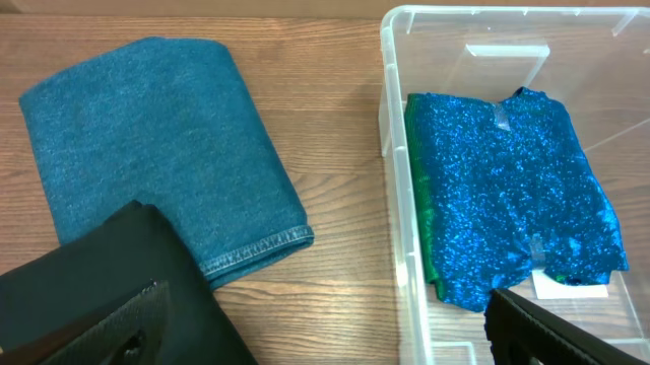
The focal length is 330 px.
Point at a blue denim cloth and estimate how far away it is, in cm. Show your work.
Position in the image: (147, 132)
Edges: (52, 217), (262, 126)
Size in pixels = sqrt((262 - 52)**2 + (217 - 126)**2) = 229 px
Physical size ~ 22.4 cm
Distance = focal length * physical size / size in pixels = 330 * 22.4 / 229 = 32.3 cm
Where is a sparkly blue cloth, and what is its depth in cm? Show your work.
Position in the image: (524, 217)
Edges: (431, 206), (590, 171)
Size in pixels = sqrt((590 - 431)**2 + (206 - 171)**2) = 163 px
Physical size ~ 17.4 cm
Distance = focal length * physical size / size in pixels = 330 * 17.4 / 163 = 35.2 cm
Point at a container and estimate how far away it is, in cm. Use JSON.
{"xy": [463, 51], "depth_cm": 34.2}
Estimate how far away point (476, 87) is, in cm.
38.7
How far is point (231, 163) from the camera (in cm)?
33.1
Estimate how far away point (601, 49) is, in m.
0.343
